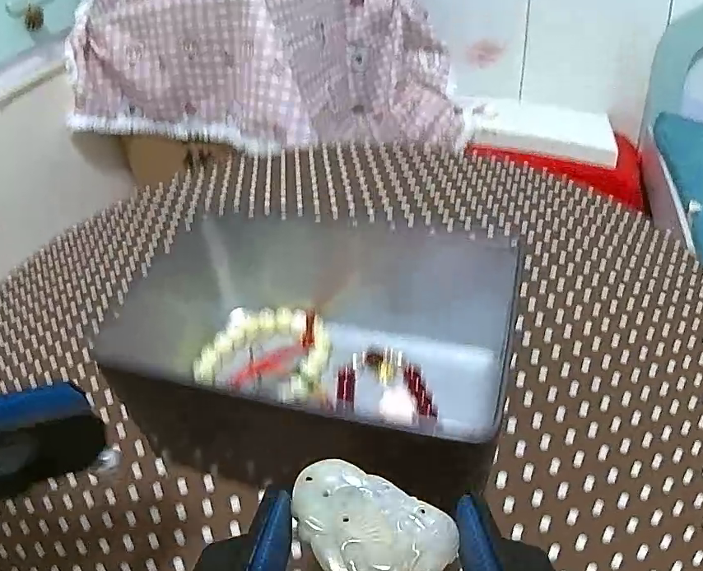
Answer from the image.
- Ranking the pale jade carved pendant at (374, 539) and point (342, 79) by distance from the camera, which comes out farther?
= point (342, 79)
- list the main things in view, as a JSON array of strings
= ["dark open box", "pale yellow beaded bracelet", "dark red beaded bracelet", "carved pale stone piece", "blue and black gripper fingers", "brown and white patterned table surface", "pink checkered cloth"]
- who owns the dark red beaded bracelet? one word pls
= Unknown
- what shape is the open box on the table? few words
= rectangular, open at the top
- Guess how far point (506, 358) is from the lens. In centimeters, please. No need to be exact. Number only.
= 15
